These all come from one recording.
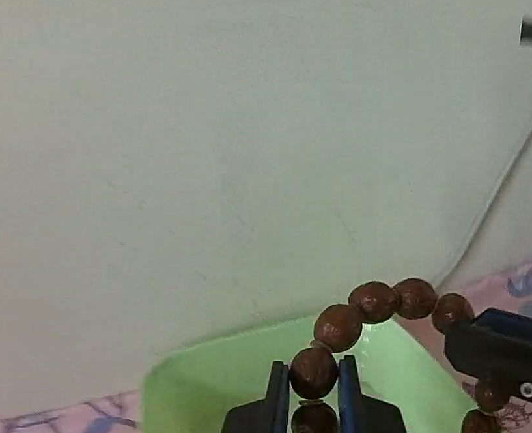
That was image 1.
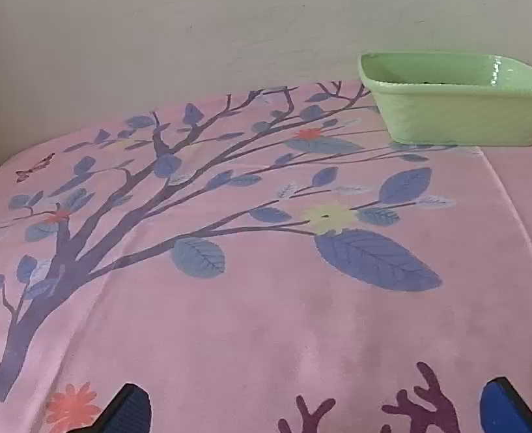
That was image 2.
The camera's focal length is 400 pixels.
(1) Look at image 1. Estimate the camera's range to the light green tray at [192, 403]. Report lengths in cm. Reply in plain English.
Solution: Depth: 23.6 cm.
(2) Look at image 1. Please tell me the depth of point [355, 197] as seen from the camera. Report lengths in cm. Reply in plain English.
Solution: That's 24.8 cm.
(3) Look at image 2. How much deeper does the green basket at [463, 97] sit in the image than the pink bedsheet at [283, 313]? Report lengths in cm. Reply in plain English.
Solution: It's 7.7 cm farther away.
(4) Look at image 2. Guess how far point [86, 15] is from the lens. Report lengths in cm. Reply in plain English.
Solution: Maybe 41.3 cm.
